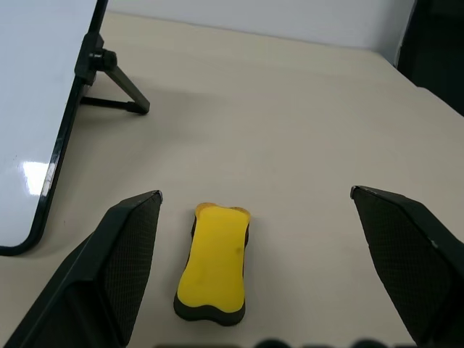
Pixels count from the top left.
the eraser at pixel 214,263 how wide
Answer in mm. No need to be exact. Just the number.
31
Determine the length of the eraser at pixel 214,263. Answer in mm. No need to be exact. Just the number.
64
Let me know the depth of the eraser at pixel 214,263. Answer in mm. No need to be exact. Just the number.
153
